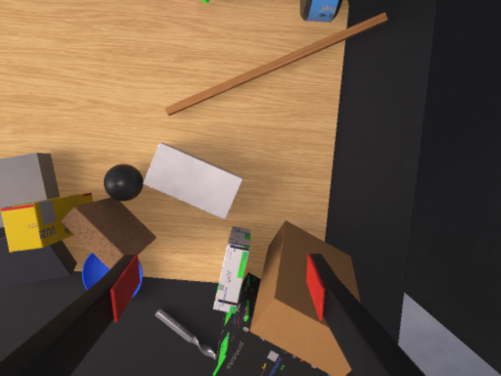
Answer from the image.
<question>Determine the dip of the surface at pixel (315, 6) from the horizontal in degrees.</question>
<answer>67°</answer>
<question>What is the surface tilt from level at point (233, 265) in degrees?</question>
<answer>0°</answer>
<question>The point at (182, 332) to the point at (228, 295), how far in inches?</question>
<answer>5 inches</answer>
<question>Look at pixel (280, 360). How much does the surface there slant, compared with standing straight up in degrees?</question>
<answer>90°</answer>
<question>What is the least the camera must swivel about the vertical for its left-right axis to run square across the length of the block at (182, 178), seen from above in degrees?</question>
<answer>69°</answer>
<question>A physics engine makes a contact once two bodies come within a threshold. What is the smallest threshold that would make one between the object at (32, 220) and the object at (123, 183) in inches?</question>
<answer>1 inch</answer>
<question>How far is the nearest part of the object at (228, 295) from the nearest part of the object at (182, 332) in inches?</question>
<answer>3 inches</answer>
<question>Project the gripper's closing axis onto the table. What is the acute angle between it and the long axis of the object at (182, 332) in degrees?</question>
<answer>40°</answer>
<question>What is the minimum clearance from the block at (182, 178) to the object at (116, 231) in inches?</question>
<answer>2 inches</answer>
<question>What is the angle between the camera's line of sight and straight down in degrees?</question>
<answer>5°</answer>
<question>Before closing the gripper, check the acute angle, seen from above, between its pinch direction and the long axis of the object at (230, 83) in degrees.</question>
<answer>23°</answer>
